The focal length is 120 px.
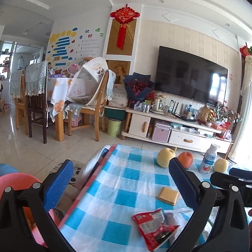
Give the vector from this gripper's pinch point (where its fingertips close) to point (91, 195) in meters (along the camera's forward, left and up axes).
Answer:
(0.136, 0.084, -0.150)

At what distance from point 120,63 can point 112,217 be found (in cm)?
187.1

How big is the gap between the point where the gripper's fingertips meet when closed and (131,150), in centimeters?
44.0

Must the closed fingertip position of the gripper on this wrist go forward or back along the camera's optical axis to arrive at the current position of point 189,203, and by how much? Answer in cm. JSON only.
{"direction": "back", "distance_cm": 6.8}

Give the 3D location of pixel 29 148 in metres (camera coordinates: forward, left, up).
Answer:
(1.019, 1.115, -0.264)

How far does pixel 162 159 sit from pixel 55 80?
1269mm

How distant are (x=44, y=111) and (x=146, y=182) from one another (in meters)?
1.265

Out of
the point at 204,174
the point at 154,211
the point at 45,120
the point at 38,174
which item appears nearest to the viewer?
the point at 154,211

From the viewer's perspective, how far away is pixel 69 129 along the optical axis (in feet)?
4.940

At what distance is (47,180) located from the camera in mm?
67

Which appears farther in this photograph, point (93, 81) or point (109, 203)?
point (93, 81)

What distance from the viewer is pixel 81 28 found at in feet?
5.228

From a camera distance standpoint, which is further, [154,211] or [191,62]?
[191,62]

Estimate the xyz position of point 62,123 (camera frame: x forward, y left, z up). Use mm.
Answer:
(1307, 774, 31)

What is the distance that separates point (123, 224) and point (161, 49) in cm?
190.2

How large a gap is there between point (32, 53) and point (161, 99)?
5.351m

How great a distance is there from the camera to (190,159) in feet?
1.440

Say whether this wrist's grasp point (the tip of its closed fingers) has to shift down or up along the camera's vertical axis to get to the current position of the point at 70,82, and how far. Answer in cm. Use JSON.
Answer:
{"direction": "up", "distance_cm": 52.5}

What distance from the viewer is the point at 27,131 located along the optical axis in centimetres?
126.6

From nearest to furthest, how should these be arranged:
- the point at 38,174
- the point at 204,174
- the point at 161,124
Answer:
the point at 204,174 < the point at 38,174 < the point at 161,124

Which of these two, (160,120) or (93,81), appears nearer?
(93,81)

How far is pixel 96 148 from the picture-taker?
4.425 ft

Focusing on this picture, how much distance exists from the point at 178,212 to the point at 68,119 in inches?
61.16

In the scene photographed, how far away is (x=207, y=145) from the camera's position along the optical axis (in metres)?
1.429

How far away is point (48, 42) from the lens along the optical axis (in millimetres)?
1778

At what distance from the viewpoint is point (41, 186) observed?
0.195 ft

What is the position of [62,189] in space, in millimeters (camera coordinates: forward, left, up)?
(77, 52, -53)
